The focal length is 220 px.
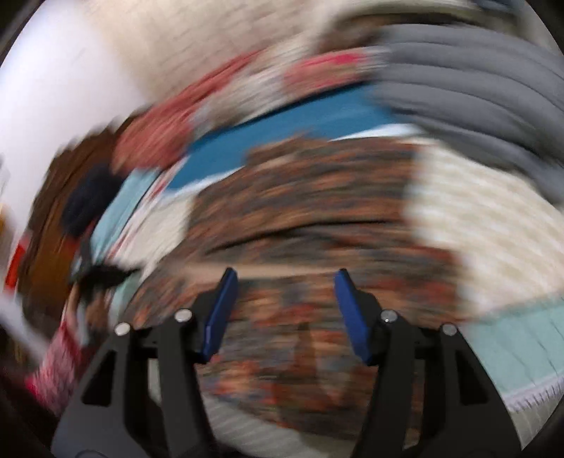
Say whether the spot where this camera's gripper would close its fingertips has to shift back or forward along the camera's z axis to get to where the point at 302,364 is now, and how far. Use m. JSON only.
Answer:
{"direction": "forward", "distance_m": 0.042}

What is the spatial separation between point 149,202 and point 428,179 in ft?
3.125

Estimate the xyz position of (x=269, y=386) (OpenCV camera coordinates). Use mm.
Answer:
(-16, 156, 169)

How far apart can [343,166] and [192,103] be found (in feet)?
3.682

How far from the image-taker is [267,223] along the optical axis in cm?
29.7

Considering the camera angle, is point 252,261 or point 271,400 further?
point 252,261

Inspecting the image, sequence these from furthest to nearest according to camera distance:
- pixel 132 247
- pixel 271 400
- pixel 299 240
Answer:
pixel 132 247 → pixel 299 240 → pixel 271 400

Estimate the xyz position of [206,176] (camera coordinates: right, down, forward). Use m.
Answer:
(-0.235, -0.146, 0.606)

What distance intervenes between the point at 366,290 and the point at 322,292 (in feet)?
0.148

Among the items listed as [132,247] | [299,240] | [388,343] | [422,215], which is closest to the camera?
[388,343]

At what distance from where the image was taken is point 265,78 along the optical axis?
609mm

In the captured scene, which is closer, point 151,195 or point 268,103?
point 268,103

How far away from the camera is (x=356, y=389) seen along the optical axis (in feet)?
0.445

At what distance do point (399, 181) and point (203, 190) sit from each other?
0.442 meters

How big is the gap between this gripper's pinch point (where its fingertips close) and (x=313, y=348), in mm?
95

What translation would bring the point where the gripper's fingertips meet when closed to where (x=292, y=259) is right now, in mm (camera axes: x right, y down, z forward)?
(8, 4, 126)

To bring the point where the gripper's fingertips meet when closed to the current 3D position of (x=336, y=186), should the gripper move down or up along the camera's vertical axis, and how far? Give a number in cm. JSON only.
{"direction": "up", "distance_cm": 8.7}

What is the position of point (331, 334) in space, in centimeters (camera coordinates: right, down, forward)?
(4.2, 10.0, 18.0)

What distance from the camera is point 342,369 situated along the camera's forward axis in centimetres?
15.3

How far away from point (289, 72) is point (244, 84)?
0.193m

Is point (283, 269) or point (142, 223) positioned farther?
point (142, 223)

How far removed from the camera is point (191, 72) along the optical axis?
3.721 ft

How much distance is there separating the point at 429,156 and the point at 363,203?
13.6cm

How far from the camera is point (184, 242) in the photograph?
0.416 m

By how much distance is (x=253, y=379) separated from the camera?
179 millimetres

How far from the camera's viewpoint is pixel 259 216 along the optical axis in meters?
0.315

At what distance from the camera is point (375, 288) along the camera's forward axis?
0.611 ft
